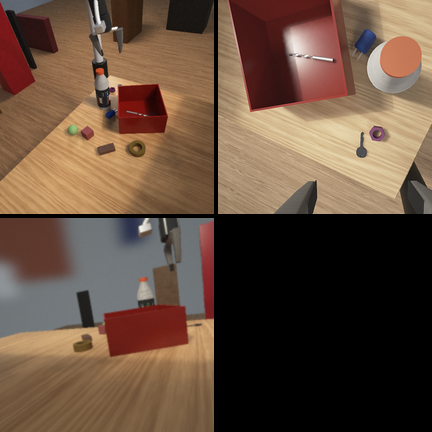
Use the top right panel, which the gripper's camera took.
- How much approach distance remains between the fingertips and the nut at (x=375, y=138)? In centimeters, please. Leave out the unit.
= 18.0
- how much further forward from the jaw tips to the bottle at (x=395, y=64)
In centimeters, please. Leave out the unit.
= 0.8
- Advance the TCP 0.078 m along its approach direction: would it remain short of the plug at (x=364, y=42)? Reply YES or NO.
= YES
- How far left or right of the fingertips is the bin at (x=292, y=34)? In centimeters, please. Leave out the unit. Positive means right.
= -12.2
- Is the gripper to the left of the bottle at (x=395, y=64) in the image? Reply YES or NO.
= YES
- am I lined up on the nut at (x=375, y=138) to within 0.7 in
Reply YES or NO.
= NO
